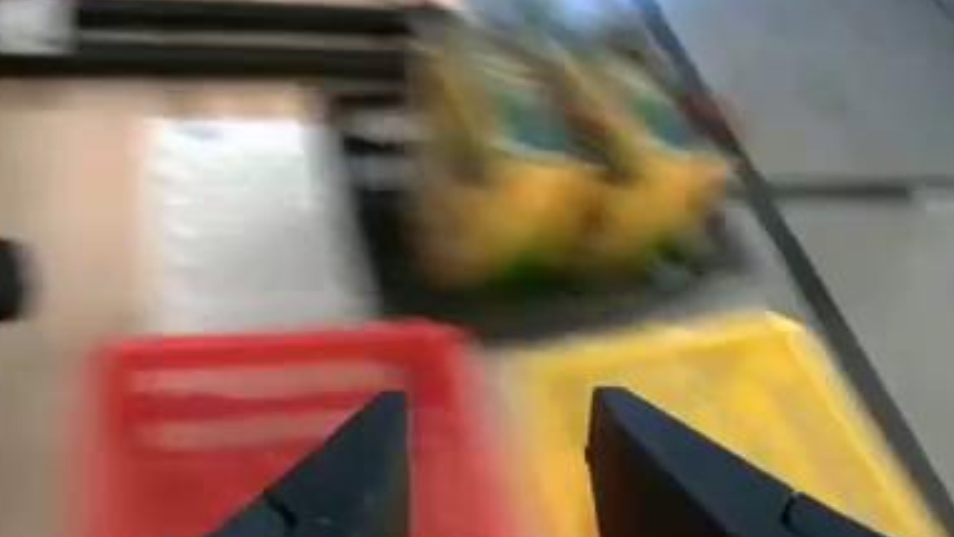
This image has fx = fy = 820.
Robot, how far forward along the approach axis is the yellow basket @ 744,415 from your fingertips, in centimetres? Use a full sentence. In the gripper's forward direction, the gap from the tips to the yellow basket @ 744,415 measures 17.7 cm.
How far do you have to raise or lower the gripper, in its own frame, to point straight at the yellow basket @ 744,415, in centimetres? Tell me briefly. You'd move 9.4 cm down.
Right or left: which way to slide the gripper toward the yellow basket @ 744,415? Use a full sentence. To center on the yellow basket @ 744,415, the arm must translate right.
